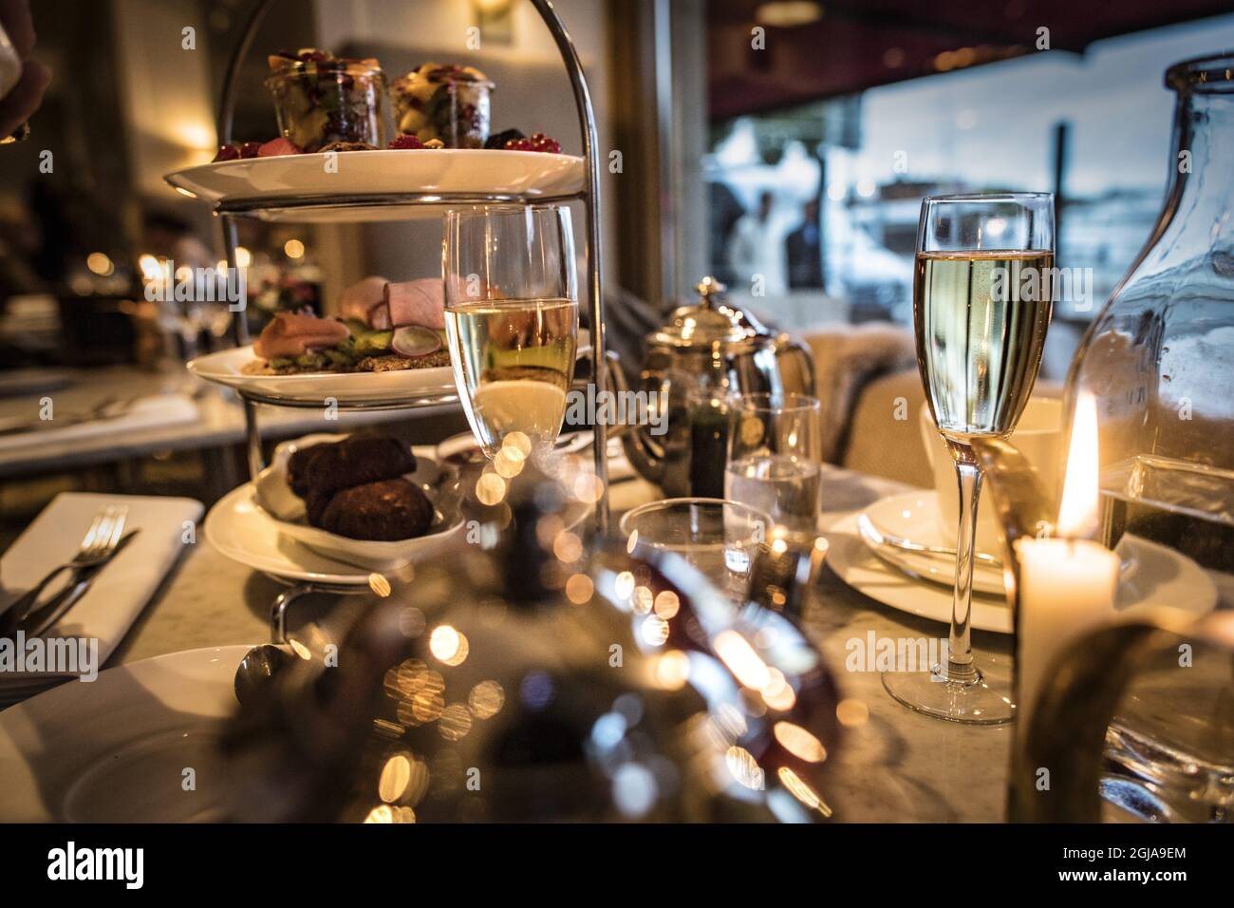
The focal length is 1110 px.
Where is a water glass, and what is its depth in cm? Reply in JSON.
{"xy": [776, 457], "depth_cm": 61.1}
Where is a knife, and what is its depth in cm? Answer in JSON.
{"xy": [68, 595], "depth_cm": 56.1}
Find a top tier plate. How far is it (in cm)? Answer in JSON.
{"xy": [381, 181], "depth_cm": 52.7}
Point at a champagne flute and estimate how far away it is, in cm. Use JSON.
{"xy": [975, 389], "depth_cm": 45.2}
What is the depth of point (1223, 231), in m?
0.476
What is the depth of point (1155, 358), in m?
0.489
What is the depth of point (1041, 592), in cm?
30.6
